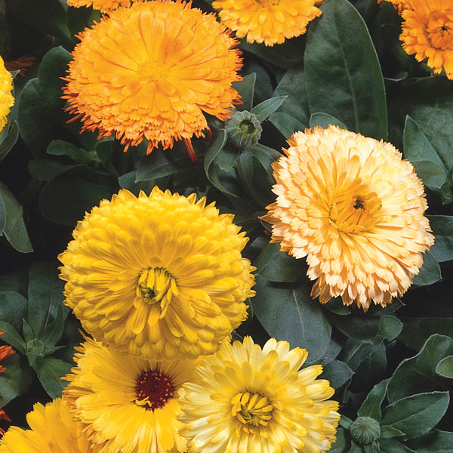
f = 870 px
the spot at pixel (285, 291) further from lens than the flower center disc at (156, 288) -> yes
what is distance of the dark red flower center at (153, 389) to the camera
(in mm) -> approximately 304 mm
So how far away from us is the yellow flower at (158, 275) in this picture (mm)? -> approximately 271 mm
Judging by depth only, is the green leaf at (292, 315) nearer to the viewer than the spot at pixel (13, 36)? -> yes
Measure the flower center disc at (156, 288) to the green leaf at (292, 315), straight line. (in mm) -> approximately 62 mm
what is distance of the yellow flower center at (354, 211) to the camera
(in mm) -> approximately 295 mm
how far away is the yellow flower at (158, 275) from the yellow flower center at (354, 211)
(in mm) -> approximately 72 mm
